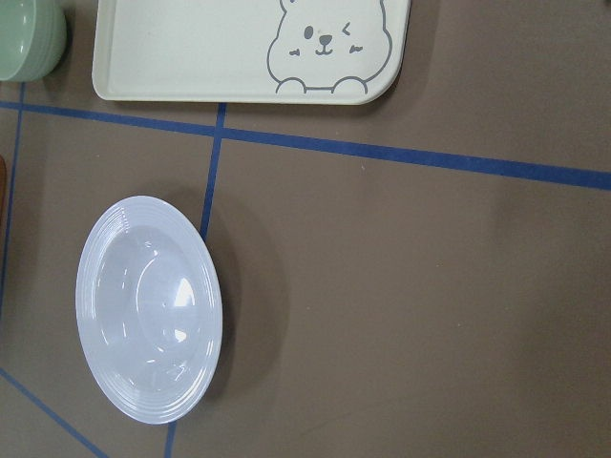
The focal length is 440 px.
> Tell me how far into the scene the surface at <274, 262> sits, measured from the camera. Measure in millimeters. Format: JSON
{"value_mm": 386}
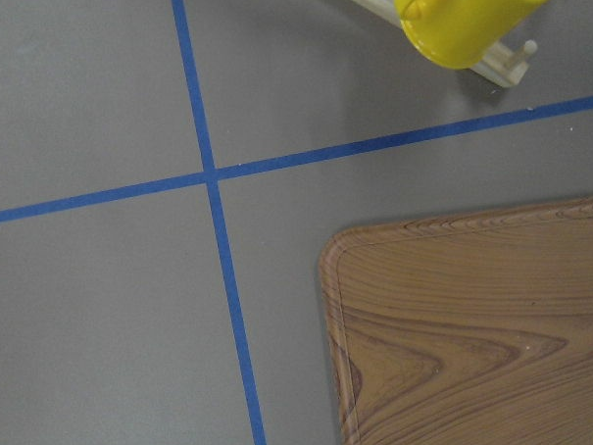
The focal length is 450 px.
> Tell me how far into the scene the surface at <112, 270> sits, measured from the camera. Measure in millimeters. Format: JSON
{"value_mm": 394}
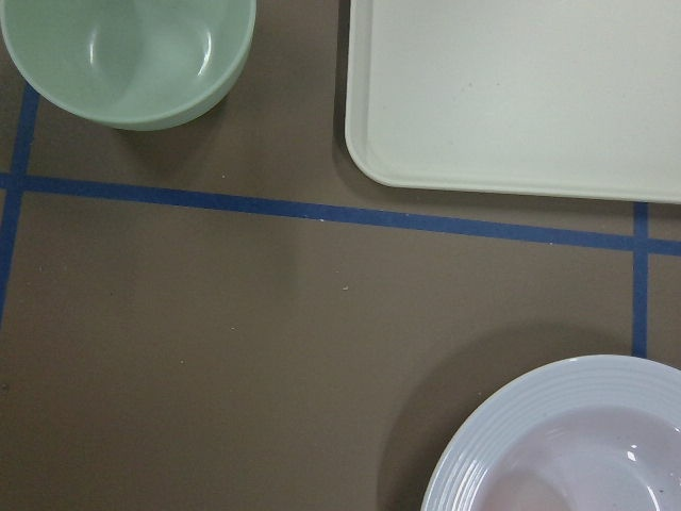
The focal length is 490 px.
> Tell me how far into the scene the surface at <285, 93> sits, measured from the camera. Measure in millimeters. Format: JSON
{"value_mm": 318}
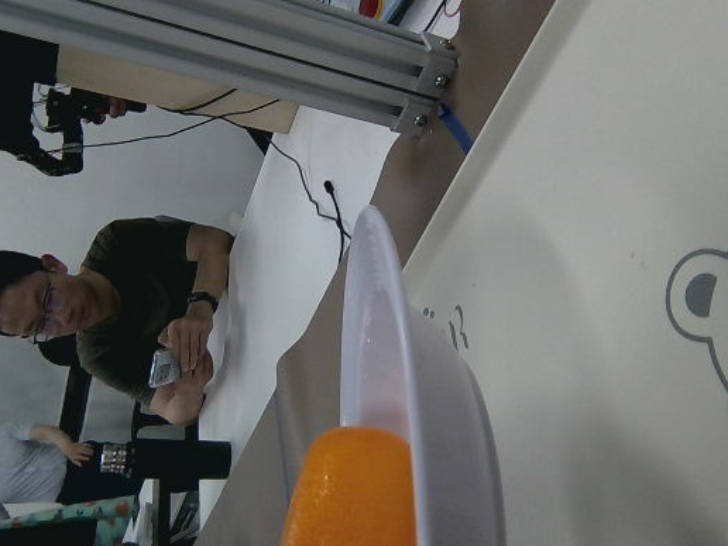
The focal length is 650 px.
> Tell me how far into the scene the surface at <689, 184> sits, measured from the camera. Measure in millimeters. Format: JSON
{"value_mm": 264}
